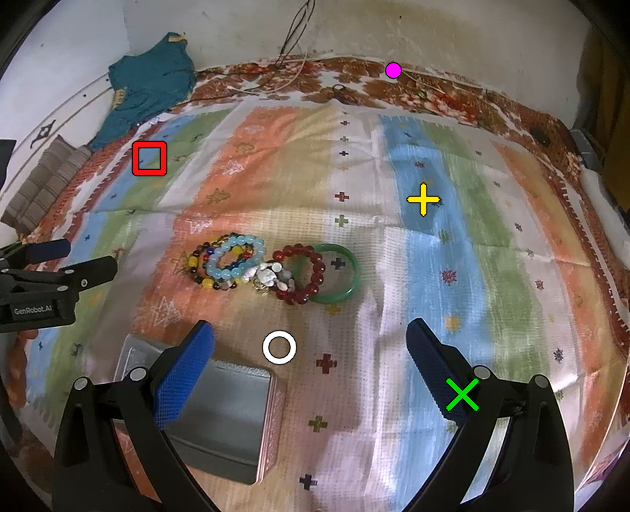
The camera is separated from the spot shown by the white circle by 227 millimetres.
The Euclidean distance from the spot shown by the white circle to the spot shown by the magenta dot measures 874 millimetres.
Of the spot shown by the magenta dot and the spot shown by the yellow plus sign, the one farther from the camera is the spot shown by the magenta dot.
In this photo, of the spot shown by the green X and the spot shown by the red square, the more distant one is the spot shown by the red square.
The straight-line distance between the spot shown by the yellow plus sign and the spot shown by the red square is 566 millimetres.
